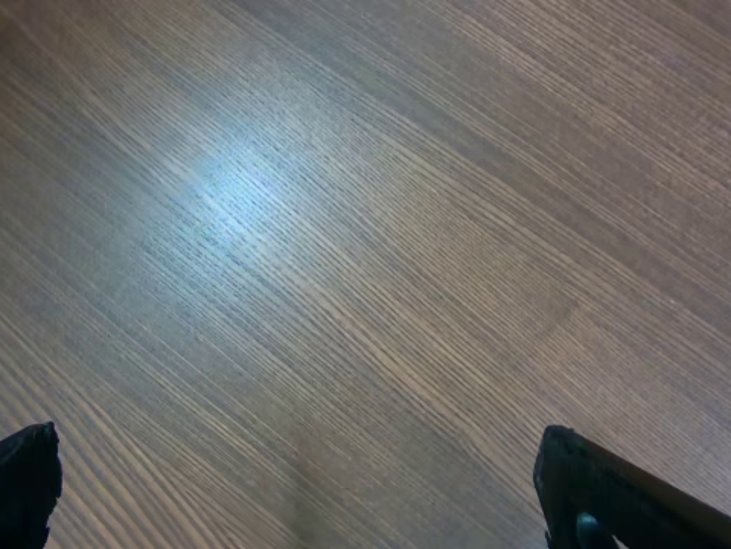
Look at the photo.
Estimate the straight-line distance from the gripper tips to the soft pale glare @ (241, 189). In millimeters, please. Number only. 215
